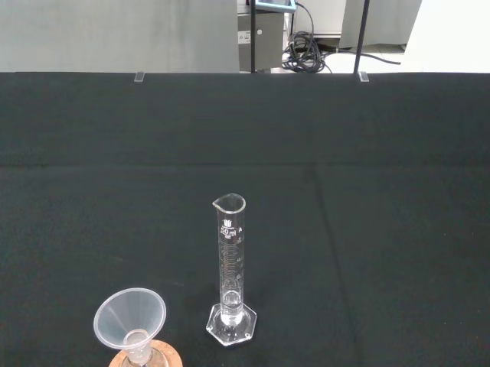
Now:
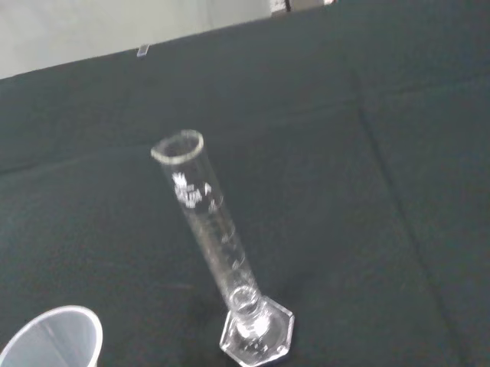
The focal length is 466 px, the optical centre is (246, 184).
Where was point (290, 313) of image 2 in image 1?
[255, 313]
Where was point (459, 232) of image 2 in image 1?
[368, 274]
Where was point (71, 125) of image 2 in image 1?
[76, 134]
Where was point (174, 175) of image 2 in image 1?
[225, 220]
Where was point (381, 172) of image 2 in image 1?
[323, 223]
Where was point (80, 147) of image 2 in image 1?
[85, 156]
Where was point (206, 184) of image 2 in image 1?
[240, 228]
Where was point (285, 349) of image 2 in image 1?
[250, 336]
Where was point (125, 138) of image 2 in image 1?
[125, 156]
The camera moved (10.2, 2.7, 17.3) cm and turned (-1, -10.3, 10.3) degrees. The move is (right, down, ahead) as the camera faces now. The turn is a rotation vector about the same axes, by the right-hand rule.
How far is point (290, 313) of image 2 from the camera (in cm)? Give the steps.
Same point in image 1: (255, 313)
Lens distortion: small
Corrected for the turn = (255, 313) rotated by (1, 10.3, -10.3) degrees = (362, 296)
Shift in x = 362 - 290 = 72 px
Pixels from centre = 362 - 246 = 116 px
Depth = (focal length * move right - pixels from centre * move ahead) / shift = (466 * 10.2 - 116 * 17.3) / 72 = (4753.2 - 2006.8) / 72 = 2746.4 / 72 = 38.1 cm
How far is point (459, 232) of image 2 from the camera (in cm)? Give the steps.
Same point in image 1: (368, 274)
Lens distortion: small
Corrected for the turn = (368, 274) rotated by (1, 10.3, -10.3) degrees = (477, 239)
Shift in x = 477 - 459 = 18 px
Pixels from centre = 477 - 246 = 231 px
Depth = (focal length * move right - pixels from centre * move ahead) / shift = (466 * 10.2 - 231 * 17.3) / 18 = (4753.2 - 3996.3) / 18 = 756.9 / 18 = 42.0 cm
